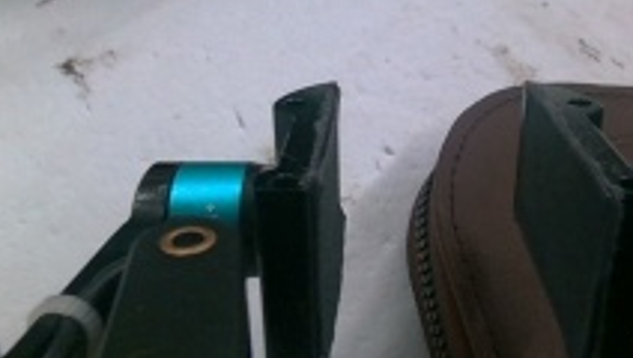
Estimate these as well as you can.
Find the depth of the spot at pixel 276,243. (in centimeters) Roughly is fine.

~8 cm

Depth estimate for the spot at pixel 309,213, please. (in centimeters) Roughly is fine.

~8 cm

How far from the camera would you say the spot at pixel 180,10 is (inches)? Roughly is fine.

~6 in

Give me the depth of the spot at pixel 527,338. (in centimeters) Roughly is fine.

~9 cm

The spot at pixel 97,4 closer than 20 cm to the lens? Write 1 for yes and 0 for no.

1

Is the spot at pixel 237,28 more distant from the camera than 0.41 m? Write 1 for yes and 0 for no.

0

